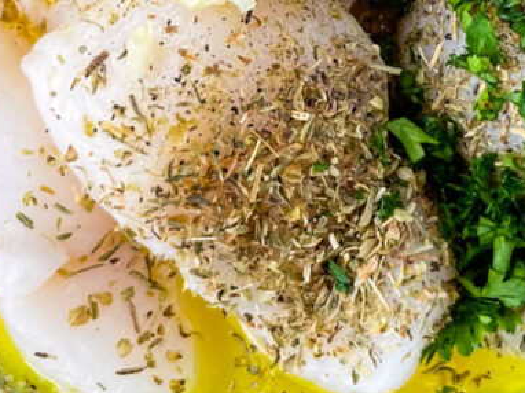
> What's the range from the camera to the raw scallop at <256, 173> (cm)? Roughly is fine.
22 centimetres
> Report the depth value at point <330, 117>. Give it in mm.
219 millimetres
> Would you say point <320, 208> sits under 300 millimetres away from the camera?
Yes
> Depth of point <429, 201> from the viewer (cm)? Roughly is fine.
23 centimetres
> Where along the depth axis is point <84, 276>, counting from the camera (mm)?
248 millimetres
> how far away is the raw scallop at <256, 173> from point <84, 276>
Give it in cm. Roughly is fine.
4 centimetres
